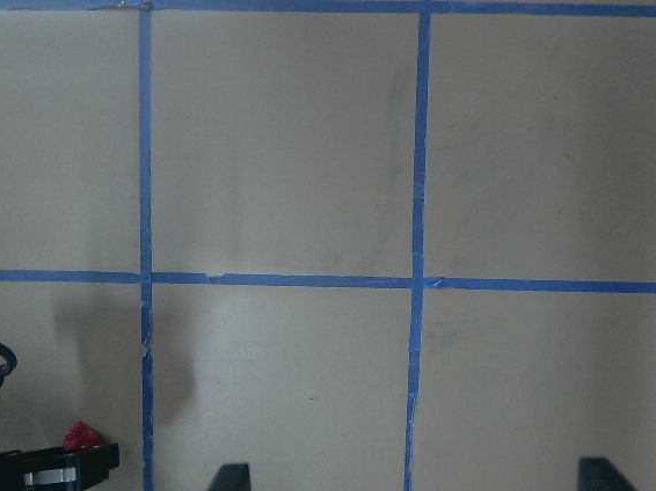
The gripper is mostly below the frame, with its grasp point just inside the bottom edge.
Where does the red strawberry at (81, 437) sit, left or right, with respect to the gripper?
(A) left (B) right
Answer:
(A)
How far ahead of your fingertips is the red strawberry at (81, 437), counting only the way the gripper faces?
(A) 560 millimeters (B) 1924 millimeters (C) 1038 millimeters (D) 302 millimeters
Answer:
(D)
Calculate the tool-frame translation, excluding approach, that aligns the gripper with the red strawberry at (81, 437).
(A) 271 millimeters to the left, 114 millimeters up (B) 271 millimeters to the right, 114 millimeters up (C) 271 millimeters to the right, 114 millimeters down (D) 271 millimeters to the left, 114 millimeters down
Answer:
(D)
